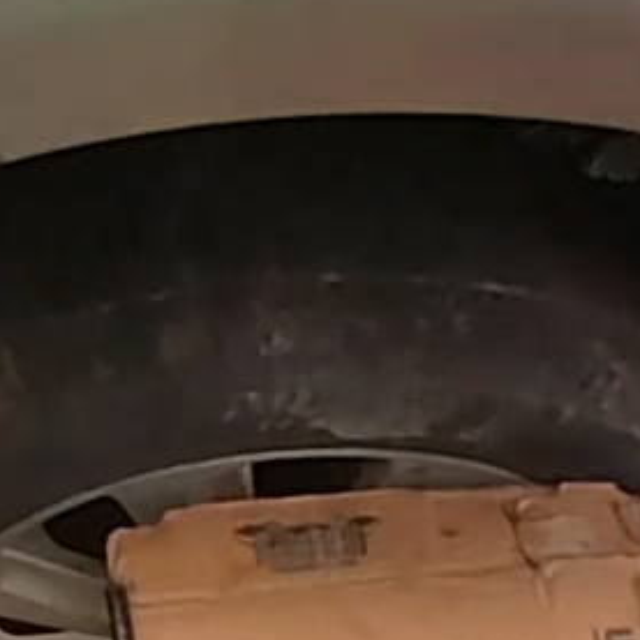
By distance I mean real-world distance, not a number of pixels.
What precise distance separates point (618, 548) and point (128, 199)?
288 mm

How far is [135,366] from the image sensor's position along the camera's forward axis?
572 millimetres

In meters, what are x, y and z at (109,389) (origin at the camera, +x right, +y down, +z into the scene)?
(-0.092, 0.030, 0.573)

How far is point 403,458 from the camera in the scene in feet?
2.160

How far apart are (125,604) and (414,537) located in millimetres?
142

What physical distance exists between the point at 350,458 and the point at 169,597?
11.3 cm

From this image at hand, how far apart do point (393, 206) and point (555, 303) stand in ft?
0.291

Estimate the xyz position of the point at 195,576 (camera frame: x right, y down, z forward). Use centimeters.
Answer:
(-5.9, 12.1, 61.4)

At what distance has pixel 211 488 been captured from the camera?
0.653 metres

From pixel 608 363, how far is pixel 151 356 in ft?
0.720

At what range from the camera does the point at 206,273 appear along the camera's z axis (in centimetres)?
59.1

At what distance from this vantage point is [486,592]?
24.62 inches

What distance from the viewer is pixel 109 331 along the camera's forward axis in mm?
577

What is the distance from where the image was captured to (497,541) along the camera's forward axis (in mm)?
638

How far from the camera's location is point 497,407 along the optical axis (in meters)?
0.616

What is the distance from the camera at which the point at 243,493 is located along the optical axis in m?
0.651

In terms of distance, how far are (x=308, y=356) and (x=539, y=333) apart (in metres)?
0.114

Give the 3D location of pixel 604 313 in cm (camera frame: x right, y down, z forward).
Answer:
(13.4, -0.2, 64.5)
